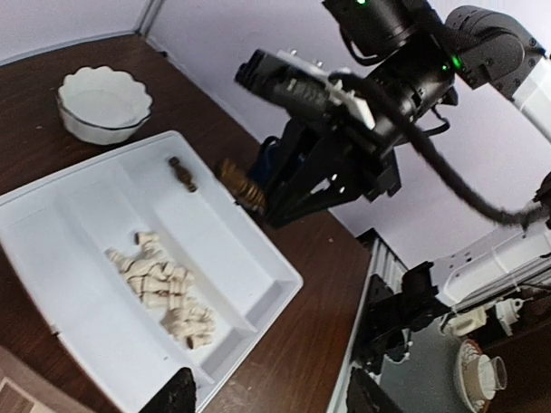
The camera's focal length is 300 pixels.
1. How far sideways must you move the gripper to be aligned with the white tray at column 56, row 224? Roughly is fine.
That's 23 cm to the left.
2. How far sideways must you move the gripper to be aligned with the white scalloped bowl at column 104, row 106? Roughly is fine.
That's 24 cm to the left.
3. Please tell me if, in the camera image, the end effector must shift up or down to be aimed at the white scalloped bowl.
Up in the wrist-cam view.
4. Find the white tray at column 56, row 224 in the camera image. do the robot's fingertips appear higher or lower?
The robot's fingertips are lower in the camera image.
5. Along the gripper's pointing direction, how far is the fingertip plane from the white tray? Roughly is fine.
Around 18 cm forward.
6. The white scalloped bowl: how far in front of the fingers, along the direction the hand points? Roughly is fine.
Roughly 35 cm.
